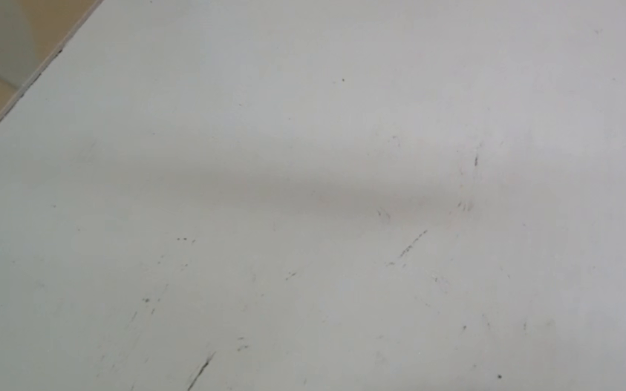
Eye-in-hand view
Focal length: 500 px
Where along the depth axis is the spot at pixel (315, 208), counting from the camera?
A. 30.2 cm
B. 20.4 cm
B. 20.4 cm
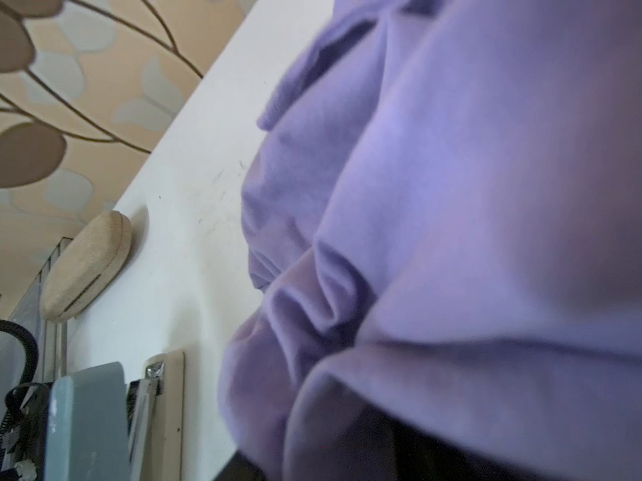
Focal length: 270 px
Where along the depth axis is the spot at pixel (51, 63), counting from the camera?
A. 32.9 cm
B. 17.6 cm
A. 32.9 cm
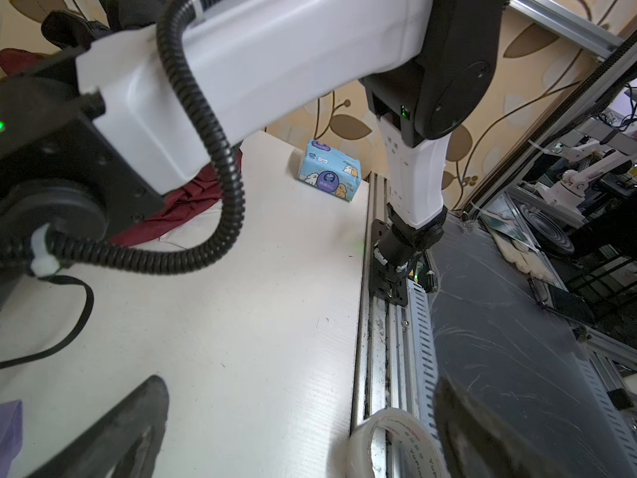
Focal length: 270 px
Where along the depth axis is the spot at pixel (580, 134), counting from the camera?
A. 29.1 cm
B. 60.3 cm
B. 60.3 cm
